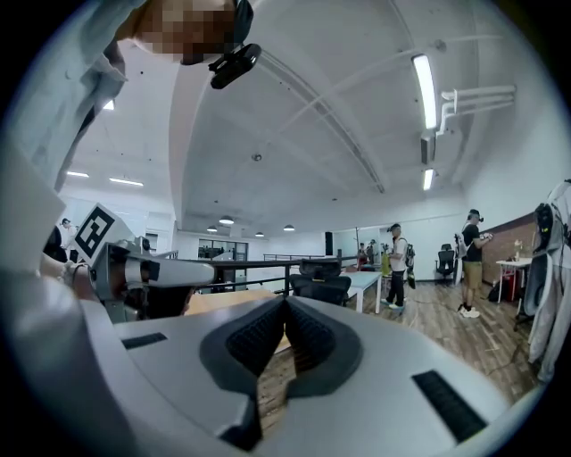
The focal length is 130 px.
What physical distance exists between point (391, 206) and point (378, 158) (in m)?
2.356

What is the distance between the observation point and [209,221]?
20.545 feet

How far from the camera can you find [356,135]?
2.294 metres

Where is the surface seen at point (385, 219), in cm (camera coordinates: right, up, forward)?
(386.1, 29.3, 456.8)

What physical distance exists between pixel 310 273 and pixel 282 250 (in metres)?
5.682

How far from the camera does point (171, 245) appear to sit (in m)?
4.168

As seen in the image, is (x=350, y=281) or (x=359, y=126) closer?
(x=350, y=281)

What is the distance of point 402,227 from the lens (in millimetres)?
4078

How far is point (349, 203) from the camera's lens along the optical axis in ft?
18.324

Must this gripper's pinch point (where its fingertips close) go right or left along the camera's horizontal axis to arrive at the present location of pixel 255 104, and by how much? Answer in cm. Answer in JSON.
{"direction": "left", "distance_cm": 58.1}

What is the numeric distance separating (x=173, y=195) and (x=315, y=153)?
3520 millimetres

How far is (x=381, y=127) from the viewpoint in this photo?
204.9 centimetres

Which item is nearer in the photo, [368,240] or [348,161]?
[348,161]

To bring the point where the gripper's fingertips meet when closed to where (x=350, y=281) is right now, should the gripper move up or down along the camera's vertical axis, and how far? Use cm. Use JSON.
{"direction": "down", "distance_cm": 39.2}

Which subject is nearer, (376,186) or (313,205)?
(376,186)

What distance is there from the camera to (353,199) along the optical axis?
5.470m

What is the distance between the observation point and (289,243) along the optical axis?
21.757ft

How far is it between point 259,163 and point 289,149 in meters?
1.019

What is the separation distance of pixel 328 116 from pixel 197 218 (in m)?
6.761

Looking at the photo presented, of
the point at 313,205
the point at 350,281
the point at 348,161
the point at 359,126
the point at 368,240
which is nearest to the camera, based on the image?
the point at 350,281

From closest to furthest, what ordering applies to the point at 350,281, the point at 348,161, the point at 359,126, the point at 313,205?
the point at 350,281
the point at 359,126
the point at 348,161
the point at 313,205

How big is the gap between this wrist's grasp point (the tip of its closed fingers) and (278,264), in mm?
1616

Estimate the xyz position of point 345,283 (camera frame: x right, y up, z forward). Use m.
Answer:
(0.468, -0.458, 0.981)

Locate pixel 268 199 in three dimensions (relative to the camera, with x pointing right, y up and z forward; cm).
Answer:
(-82.0, 120.2, 582.8)

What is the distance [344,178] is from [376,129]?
2186 mm

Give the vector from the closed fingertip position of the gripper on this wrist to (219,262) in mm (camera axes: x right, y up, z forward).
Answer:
(-659, -300, 1090)

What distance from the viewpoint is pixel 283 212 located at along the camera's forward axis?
712.3 centimetres
